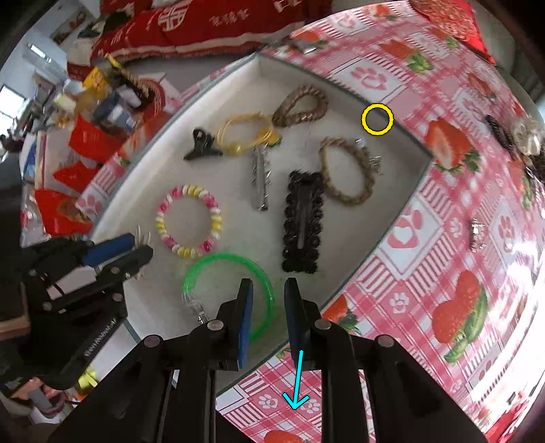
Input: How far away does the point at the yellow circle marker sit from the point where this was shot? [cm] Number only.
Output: 14.3
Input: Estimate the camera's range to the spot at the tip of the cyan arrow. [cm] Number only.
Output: 14.7
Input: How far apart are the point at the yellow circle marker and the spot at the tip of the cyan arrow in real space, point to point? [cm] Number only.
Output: 27.3
